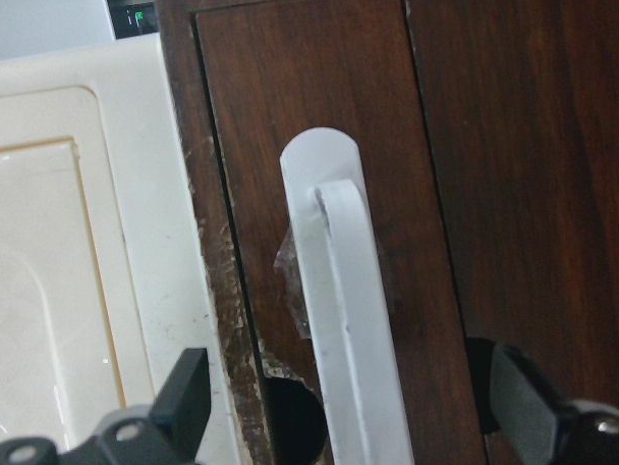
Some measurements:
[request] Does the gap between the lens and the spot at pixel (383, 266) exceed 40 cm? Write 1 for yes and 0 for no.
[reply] 0
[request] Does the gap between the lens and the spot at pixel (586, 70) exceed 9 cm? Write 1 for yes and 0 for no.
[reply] 1
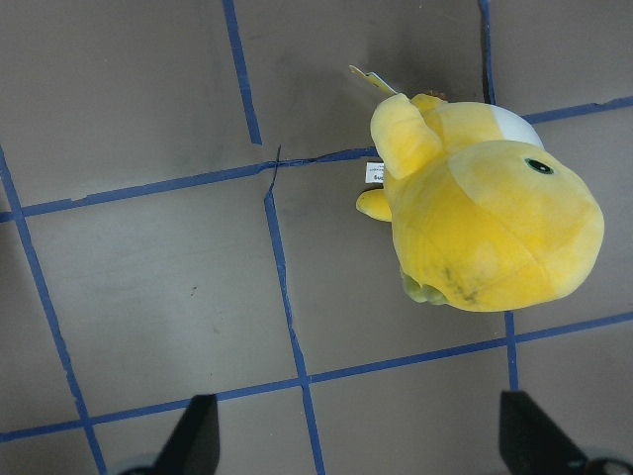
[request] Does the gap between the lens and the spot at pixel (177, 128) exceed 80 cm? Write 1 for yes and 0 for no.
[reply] 0
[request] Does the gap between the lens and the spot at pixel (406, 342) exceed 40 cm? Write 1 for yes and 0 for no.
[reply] 1
